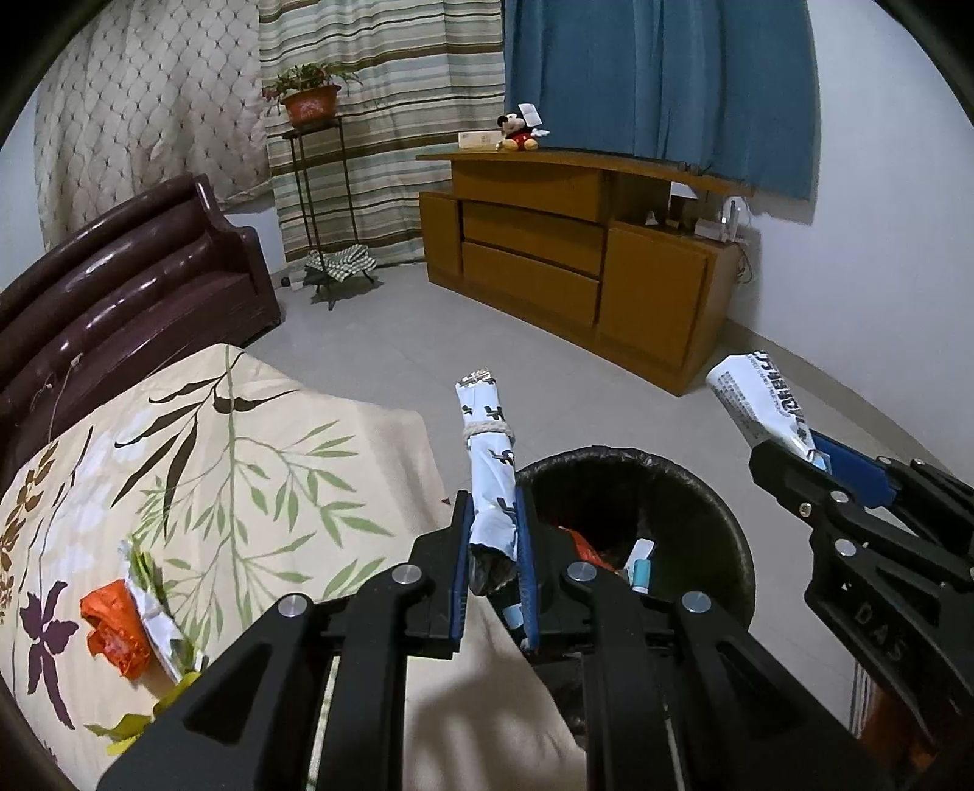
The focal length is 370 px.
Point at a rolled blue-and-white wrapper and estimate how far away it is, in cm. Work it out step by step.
Position in the image: (490, 463)
Edges: (471, 482), (515, 479)
Size in the image = sqrt((515 - 471)^2 + (482 - 479)^2) = 44 px
Physical size ≈ 1.5 cm
Distance from the camera = focal length * physical size / size in the image = 370 * 1.5 / 44 = 12.6 cm
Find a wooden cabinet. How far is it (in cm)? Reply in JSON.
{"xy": [579, 268], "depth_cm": 114.9}
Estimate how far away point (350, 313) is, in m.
1.668
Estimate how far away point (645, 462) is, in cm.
31.8
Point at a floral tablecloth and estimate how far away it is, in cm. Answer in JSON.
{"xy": [256, 463], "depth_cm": 20.0}
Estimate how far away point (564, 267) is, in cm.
118.9
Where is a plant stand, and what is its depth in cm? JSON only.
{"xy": [307, 191], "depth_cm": 147.1}
